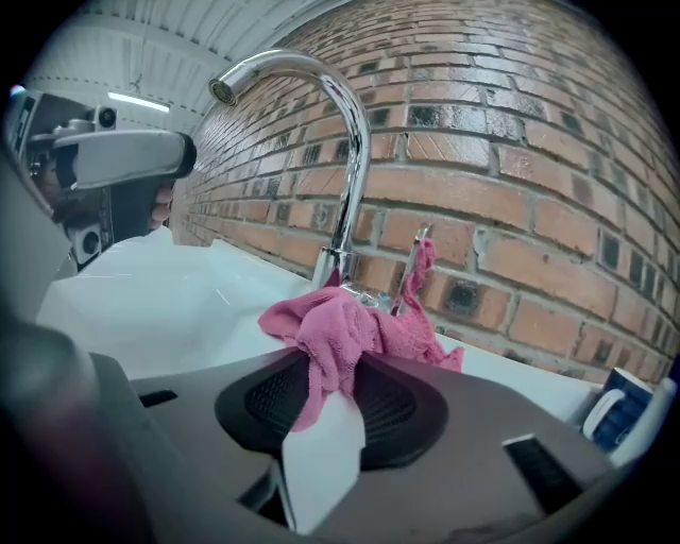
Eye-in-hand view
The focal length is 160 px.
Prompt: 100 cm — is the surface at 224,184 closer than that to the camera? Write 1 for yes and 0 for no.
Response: 1

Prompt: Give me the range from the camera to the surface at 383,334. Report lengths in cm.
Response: I'd say 10 cm.

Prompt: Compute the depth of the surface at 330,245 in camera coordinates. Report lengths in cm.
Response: The depth is 16 cm.

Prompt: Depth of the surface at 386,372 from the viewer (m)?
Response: I'd estimate 0.07 m.

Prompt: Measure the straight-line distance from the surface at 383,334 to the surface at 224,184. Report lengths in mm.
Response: That's roughly 707 mm.

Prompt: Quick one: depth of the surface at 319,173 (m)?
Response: I'd estimate 0.26 m.

